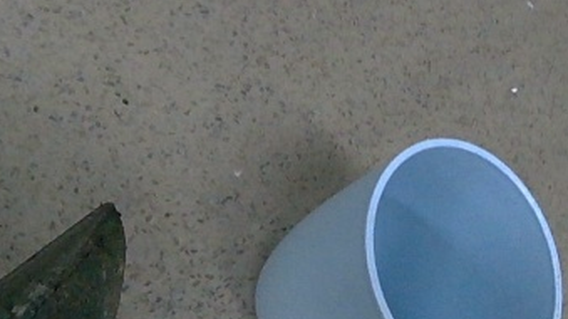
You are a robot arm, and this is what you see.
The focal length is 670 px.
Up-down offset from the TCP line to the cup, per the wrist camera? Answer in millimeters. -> down 128
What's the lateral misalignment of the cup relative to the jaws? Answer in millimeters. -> right 22
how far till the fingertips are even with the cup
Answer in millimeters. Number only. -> 119
